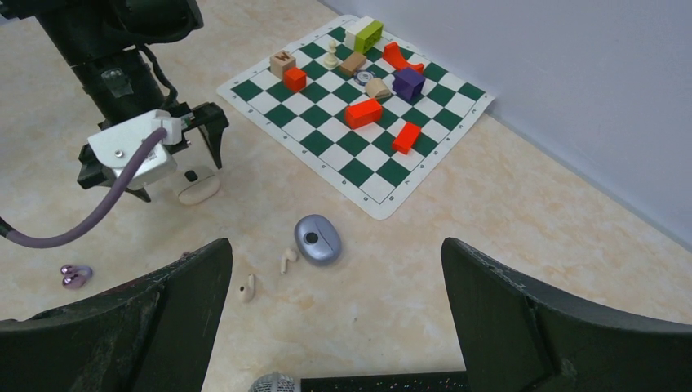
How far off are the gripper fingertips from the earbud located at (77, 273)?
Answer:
~363 millimeters
